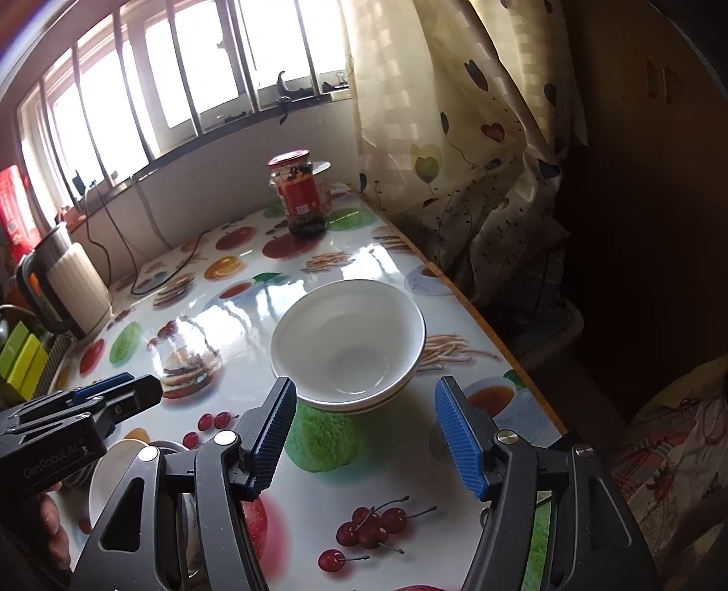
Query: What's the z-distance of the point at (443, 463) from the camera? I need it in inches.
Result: 6.7 inches
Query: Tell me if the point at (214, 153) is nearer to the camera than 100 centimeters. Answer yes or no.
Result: Yes
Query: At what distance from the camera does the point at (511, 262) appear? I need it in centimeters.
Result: 47.8 centimeters
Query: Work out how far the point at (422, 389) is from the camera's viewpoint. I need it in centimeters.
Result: 21.7 centimeters
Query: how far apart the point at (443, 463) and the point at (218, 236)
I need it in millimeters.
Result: 596 millimeters
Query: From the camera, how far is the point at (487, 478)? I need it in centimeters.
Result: 6.2 centimeters
